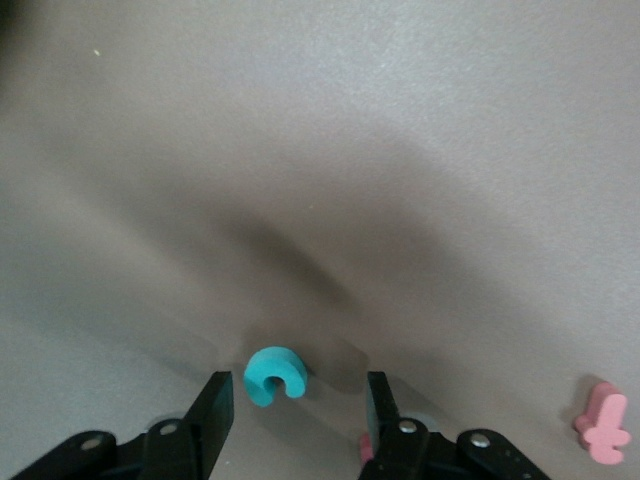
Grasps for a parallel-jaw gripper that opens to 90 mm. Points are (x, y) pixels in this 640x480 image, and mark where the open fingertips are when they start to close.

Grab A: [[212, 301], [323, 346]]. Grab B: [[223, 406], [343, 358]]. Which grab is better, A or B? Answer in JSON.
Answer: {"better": "B", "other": "misses"}

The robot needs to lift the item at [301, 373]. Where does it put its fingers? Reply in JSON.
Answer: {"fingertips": [[221, 357], [330, 389]]}

